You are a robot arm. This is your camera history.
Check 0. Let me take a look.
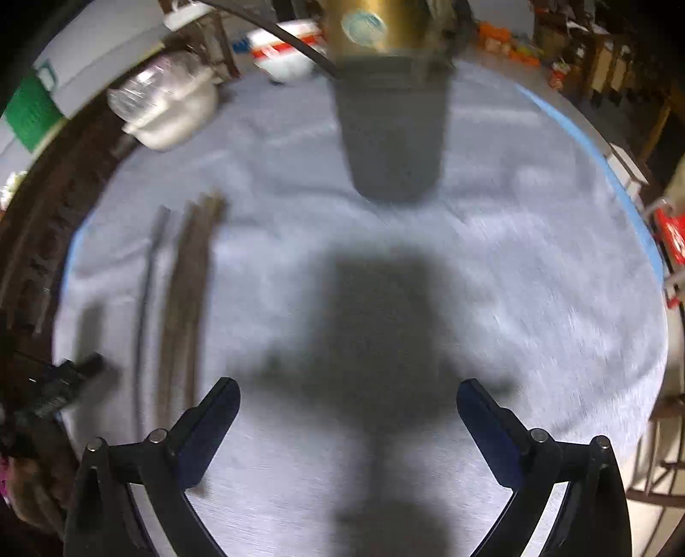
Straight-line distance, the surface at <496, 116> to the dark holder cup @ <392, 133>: 218 mm.
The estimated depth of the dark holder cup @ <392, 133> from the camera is 125 mm.
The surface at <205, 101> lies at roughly 294 mm from the camera.
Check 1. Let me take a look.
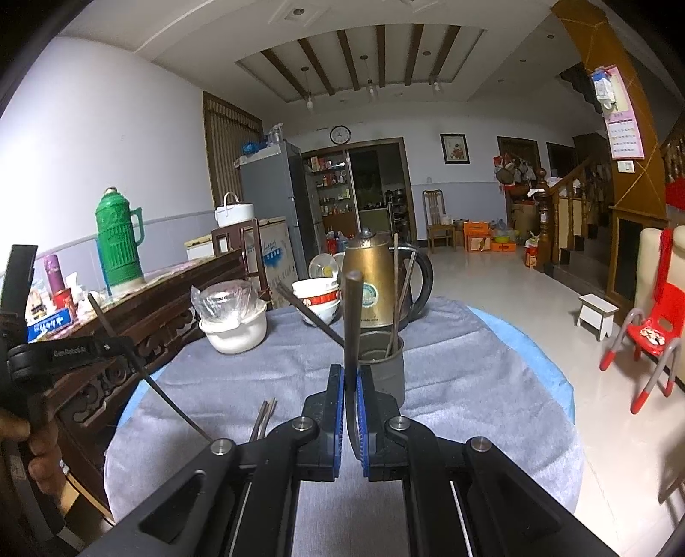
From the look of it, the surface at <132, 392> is 453 mm from the camera.
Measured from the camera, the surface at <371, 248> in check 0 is 169 mm away.
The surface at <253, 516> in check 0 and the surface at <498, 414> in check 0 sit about 152 mm from each other.
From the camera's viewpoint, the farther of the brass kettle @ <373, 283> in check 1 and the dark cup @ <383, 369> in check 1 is the brass kettle.
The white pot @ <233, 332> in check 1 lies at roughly 557 mm from the camera.
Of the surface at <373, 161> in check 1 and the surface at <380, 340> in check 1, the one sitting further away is the surface at <373, 161> in check 1.
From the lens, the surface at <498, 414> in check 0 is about 74 mm away.
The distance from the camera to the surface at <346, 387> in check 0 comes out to 141 mm.
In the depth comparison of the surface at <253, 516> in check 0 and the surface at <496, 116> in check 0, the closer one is the surface at <253, 516> in check 0.
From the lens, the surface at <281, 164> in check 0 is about 220 mm away.
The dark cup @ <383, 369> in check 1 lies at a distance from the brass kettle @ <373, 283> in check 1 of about 251 mm.
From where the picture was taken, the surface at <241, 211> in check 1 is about 1826 mm away.
